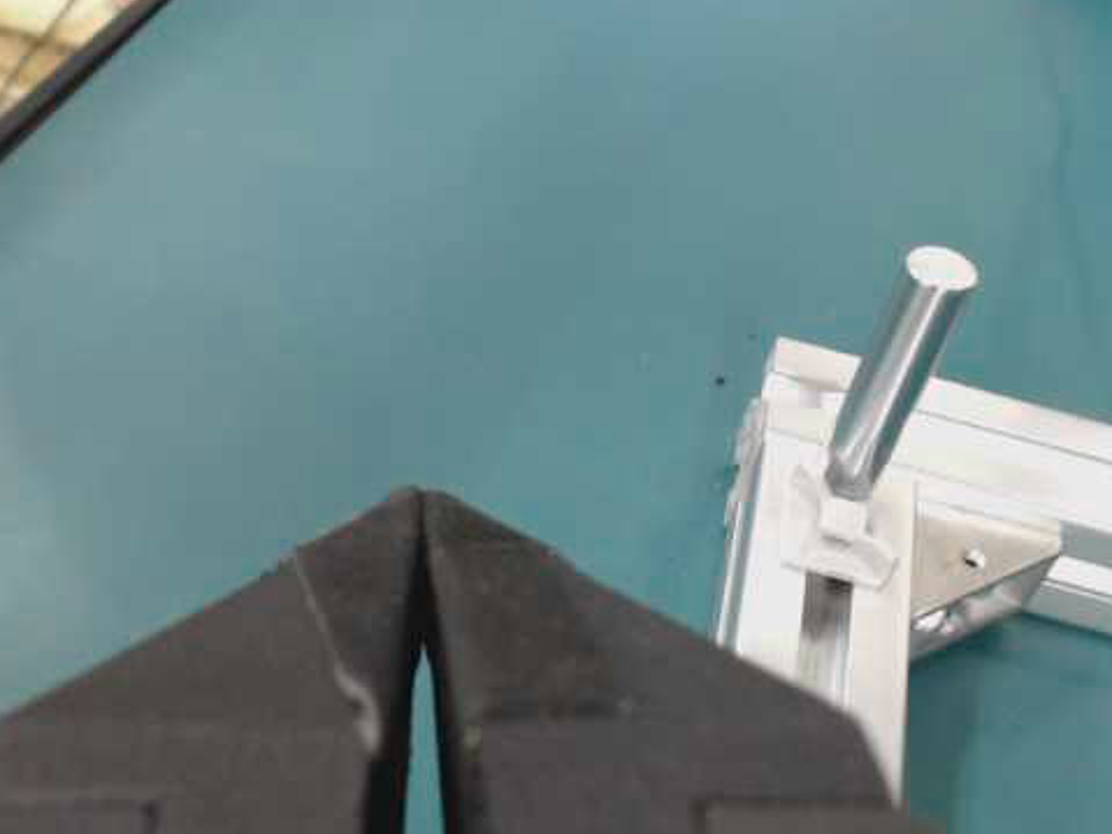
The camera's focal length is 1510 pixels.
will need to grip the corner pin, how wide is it 1.1 cm
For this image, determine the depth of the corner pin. 24.0 cm
